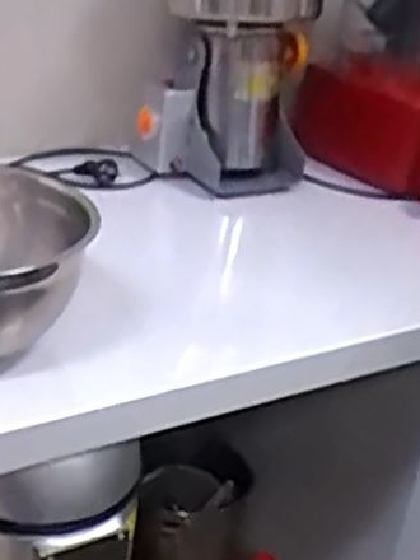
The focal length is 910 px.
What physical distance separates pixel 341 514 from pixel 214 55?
74.6cm

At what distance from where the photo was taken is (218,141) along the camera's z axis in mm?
1405

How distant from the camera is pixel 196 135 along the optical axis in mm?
1375

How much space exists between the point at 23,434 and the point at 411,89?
3.144 feet

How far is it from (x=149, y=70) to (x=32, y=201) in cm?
56.4

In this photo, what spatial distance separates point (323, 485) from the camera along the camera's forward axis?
59.14 inches

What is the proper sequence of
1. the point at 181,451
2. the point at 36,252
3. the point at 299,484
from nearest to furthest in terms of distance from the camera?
1. the point at 36,252
2. the point at 299,484
3. the point at 181,451

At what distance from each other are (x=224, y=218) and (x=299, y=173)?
13.3 cm

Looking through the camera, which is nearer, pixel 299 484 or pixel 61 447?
pixel 61 447

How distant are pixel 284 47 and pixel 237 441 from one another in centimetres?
68.1

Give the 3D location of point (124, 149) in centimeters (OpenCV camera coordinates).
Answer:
(-13.2, -19.7, 141.2)

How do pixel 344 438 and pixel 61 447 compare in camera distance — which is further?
pixel 344 438

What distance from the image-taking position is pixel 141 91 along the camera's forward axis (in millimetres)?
1386

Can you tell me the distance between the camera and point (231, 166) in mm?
1389

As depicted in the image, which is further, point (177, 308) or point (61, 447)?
point (177, 308)

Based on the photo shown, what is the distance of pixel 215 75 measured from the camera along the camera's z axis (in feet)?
4.57

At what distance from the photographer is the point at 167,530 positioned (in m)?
1.53

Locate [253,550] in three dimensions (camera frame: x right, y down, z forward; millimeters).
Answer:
(80, 484, 1606)

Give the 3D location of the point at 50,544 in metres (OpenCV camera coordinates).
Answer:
(-0.152, 0.251, 0.841)

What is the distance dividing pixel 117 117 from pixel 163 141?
0.256ft

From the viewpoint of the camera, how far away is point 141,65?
1.38 metres

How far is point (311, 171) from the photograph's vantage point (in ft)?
4.84

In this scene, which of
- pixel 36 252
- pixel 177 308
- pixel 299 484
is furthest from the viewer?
pixel 299 484
